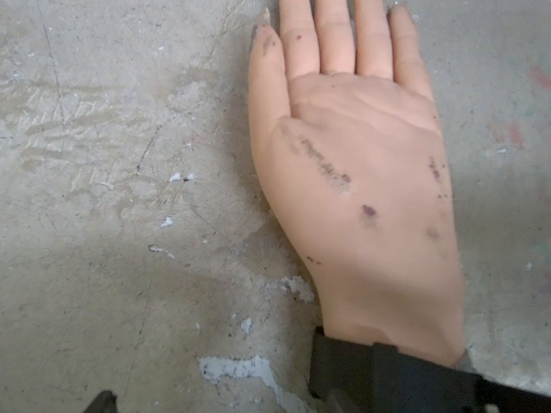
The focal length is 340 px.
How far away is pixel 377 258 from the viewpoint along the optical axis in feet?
0.41

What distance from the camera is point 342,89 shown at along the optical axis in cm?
15.3

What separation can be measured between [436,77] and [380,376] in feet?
0.56

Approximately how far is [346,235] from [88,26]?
0.496ft

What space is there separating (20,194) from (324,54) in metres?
0.15

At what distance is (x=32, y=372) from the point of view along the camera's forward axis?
0.377ft

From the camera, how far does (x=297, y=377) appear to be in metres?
0.15

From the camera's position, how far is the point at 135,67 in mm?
159

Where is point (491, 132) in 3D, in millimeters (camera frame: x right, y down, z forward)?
(120, -39, 216)

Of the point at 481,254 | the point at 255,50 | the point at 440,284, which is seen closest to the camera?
the point at 440,284

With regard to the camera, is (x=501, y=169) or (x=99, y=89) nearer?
(x=99, y=89)

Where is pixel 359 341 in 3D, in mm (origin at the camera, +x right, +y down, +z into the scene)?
(28, 44, 121)

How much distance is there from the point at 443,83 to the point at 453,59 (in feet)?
0.06

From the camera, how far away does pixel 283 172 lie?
12.9 centimetres

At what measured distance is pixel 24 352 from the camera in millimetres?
116

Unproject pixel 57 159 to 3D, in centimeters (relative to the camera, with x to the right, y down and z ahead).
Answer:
(-9.6, -1.9, 13.7)

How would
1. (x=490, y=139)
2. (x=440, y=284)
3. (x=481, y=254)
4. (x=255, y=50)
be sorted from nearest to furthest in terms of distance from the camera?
(x=440, y=284) → (x=255, y=50) → (x=481, y=254) → (x=490, y=139)

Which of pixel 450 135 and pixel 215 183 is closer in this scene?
pixel 215 183

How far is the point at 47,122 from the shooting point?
0.14 m

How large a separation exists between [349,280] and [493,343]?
0.10m

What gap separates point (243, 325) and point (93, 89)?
122 mm

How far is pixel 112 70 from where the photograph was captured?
155 millimetres

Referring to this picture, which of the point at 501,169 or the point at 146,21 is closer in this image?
the point at 146,21
